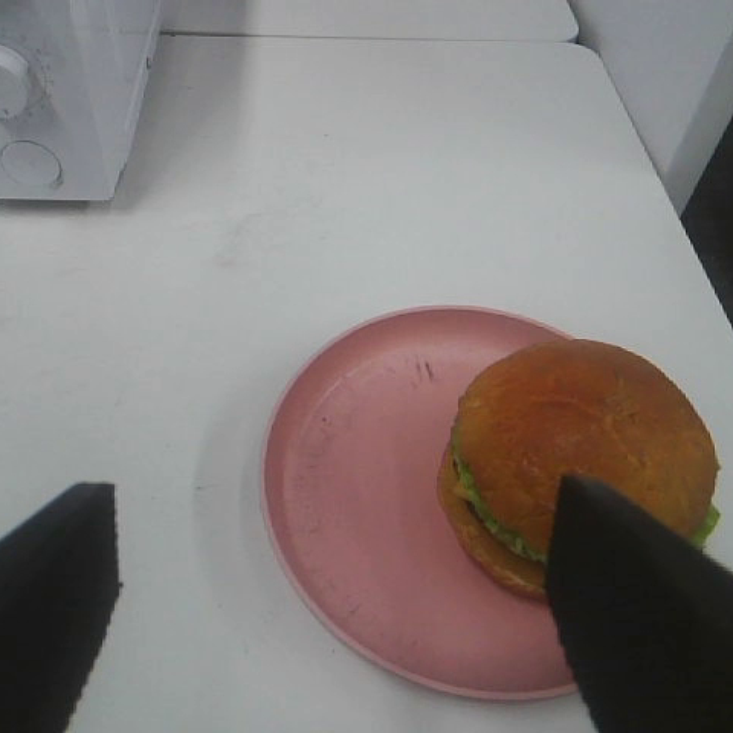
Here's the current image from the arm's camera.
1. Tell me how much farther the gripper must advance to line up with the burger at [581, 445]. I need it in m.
Looks like 0.164 metres.
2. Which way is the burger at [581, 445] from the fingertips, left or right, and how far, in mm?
Looks like 101 millimetres right.
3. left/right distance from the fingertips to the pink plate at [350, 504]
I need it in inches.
Roughly 0.5 inches right for the pink plate at [350, 504].
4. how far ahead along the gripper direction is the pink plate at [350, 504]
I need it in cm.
22.9 centimetres in the pointing direction.
